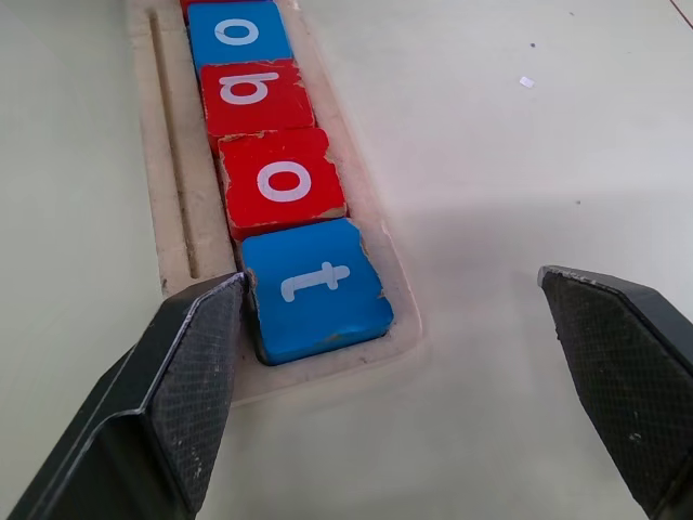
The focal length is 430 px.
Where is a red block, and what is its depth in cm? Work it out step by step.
Position in the image: (283, 181)
Edges: (228, 189), (333, 166)
Apparent size = √((333 − 228)² + (189 − 166)²) = 107 px
Real size ≈ 2.9 cm
Depth = focal length × real size ÷ apparent size = 430 × 2.9 ÷ 107 = 11.7 cm
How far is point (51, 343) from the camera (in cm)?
10.0
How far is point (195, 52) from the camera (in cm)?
13.7
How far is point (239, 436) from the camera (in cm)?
9.4
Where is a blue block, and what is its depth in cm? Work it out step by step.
Position in the image: (321, 302)
Edges: (305, 227), (330, 350)
Apparent size = √((330 − 305)² + (350 − 227)²) = 126 px
Real size ≈ 3.2 cm
Depth = focal length × real size ÷ apparent size = 430 × 3.2 ÷ 126 = 10.9 cm
